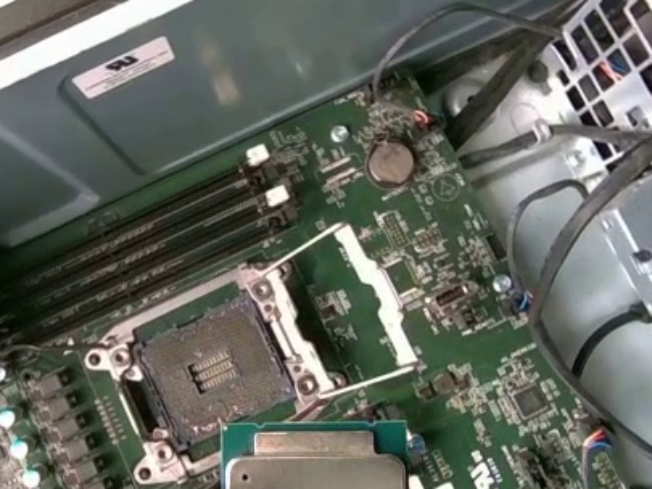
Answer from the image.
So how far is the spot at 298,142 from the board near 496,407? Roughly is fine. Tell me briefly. 15 cm or so.
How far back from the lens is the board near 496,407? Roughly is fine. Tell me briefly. About 29 cm from the camera.
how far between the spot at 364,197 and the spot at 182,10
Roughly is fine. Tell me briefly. About 15 cm.
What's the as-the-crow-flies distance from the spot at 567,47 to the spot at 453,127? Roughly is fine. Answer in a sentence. They're about 6 cm apart.
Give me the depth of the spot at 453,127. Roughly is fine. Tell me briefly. 32 cm, roughly.
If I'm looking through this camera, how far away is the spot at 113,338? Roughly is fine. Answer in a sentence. It's 28 cm away.
